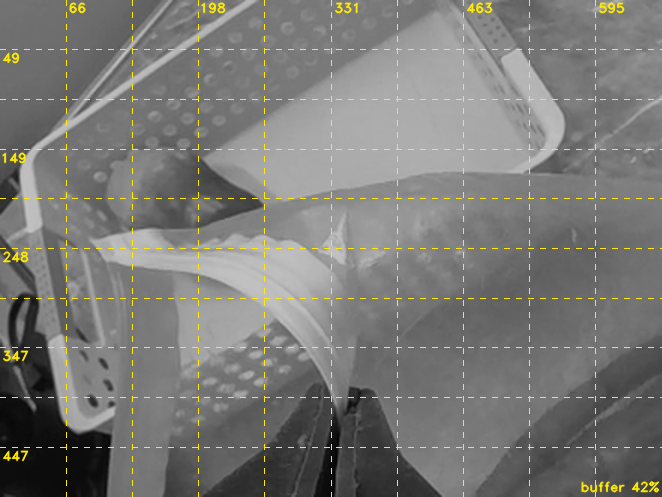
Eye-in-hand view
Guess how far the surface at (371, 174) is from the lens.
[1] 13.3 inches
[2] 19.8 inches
[2] 19.8 inches

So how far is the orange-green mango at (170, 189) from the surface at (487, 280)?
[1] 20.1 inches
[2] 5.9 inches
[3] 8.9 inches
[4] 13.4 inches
[4] 13.4 inches

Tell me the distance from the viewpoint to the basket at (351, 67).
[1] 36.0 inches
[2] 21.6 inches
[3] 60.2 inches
[2] 21.6 inches

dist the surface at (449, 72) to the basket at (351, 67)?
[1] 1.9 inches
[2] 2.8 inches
[2] 2.8 inches

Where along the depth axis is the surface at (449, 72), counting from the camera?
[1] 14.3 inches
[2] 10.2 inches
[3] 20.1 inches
[3] 20.1 inches

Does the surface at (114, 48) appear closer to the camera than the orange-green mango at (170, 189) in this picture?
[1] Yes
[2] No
[2] No

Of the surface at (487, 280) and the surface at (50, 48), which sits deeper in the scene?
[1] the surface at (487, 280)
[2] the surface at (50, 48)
[2] the surface at (50, 48)

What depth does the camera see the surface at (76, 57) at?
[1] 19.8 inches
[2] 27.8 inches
[2] 27.8 inches

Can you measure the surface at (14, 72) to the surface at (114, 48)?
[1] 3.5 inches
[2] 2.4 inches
[1] 3.5 inches

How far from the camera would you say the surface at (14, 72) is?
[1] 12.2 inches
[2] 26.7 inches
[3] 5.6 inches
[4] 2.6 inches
[2] 26.7 inches

